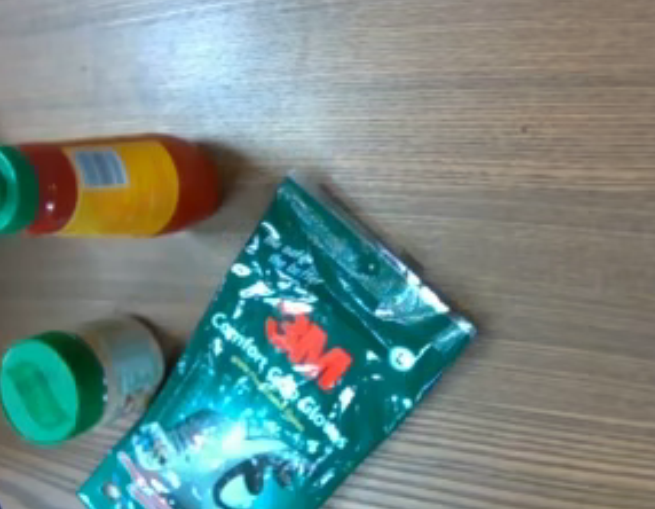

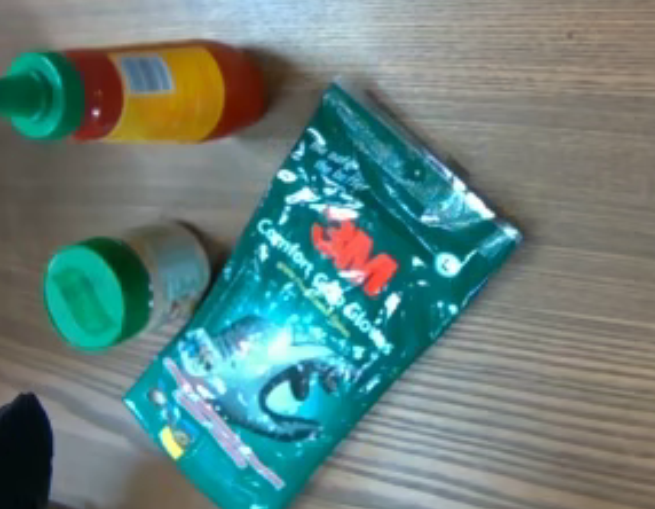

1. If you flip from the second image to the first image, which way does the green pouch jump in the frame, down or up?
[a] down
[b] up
a
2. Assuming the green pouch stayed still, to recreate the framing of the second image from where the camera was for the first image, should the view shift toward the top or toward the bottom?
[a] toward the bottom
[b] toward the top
a
